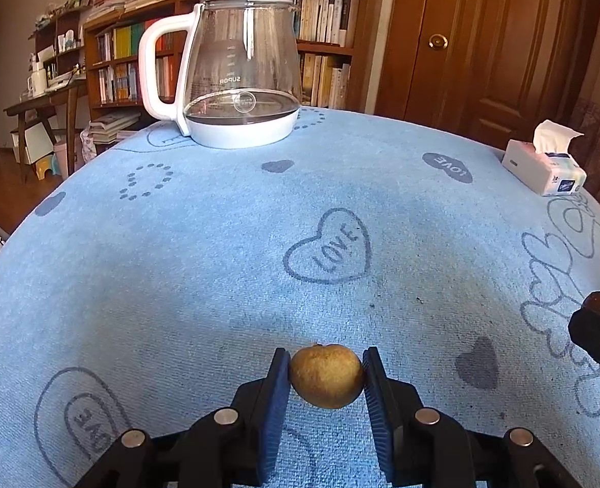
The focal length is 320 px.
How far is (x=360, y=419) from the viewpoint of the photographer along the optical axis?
0.423 feet

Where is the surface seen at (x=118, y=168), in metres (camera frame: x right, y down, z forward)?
(-0.194, -0.084, 0.289)

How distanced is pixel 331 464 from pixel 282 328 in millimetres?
78

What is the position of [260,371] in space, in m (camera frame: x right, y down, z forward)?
(-0.021, 0.063, 0.147)

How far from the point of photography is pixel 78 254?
19.5cm

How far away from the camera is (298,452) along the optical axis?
0.115 m

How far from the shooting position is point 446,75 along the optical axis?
1040 millimetres

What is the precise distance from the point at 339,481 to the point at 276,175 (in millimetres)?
253

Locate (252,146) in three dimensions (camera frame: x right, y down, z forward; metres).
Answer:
(-0.056, -0.111, 0.346)

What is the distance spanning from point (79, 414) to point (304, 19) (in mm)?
1283

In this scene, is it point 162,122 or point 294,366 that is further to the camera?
point 162,122

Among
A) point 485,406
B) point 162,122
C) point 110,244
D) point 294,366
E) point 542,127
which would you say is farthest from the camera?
point 162,122

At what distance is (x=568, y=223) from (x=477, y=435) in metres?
0.371

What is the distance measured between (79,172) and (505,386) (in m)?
0.426

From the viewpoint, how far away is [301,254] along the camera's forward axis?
0.215 metres

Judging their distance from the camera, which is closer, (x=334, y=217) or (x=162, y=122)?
(x=334, y=217)

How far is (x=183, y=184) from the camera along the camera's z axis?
0.892 ft

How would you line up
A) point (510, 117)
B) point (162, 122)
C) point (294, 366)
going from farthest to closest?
point (510, 117) > point (162, 122) > point (294, 366)

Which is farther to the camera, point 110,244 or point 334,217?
point 334,217

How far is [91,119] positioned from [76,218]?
1.945 m

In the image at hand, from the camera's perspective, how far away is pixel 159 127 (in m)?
0.385

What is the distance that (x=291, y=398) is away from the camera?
0.136 metres

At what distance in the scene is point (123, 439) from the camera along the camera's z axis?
0.201 ft
